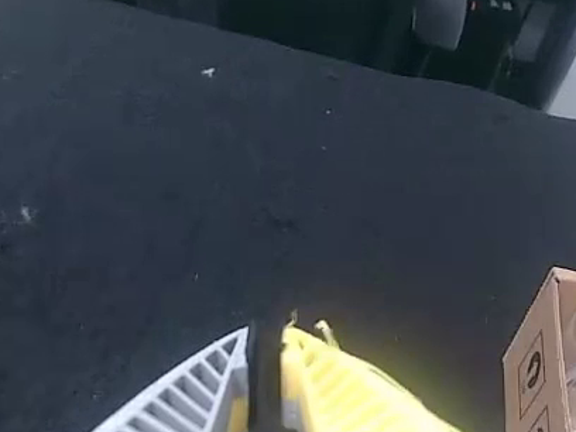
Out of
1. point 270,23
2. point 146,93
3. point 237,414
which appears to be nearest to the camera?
point 237,414

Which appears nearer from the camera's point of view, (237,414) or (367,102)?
(237,414)

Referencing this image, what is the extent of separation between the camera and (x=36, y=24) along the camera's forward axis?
20.11 inches

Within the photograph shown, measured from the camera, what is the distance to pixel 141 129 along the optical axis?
1.414 ft

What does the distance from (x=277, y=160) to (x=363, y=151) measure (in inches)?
2.52

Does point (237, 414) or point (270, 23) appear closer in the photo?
point (237, 414)

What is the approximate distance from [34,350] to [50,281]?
0.138 ft

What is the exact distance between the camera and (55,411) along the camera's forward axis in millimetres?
269

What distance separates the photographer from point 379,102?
501mm

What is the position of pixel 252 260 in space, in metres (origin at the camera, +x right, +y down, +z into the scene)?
(-0.020, 0.025, 0.355)

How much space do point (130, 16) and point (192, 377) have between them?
0.49 m

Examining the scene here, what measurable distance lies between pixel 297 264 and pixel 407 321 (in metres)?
0.07

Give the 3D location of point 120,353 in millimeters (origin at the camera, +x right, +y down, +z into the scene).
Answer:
(-76, 62, 295)

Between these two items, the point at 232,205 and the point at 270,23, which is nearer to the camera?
the point at 232,205

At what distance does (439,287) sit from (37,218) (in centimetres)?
22.4

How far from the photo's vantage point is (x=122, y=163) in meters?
0.40

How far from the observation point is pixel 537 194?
0.44 m

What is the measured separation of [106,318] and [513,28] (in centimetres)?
157.3

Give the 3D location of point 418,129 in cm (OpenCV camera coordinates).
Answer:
(9.8, -6.5, 48.0)

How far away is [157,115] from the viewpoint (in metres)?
0.45

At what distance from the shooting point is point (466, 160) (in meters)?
0.46

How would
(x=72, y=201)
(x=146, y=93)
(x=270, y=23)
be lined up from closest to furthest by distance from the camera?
(x=72, y=201) → (x=146, y=93) → (x=270, y=23)

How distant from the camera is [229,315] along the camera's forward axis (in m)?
0.32
